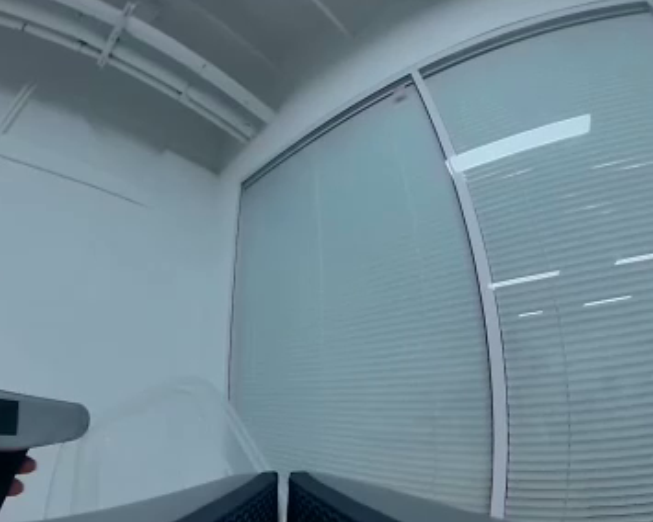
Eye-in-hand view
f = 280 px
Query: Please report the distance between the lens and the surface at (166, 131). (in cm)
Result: Close to 154.5 cm.
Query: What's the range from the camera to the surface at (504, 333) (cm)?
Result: The surface at (504, 333) sits about 60.7 cm away.
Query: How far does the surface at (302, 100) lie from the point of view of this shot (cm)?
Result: 144.8 cm or so.
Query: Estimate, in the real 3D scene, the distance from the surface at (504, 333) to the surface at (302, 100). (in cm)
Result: About 142.4 cm.
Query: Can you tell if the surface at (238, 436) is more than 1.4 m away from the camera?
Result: no
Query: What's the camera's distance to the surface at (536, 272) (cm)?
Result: 61.5 cm or so.
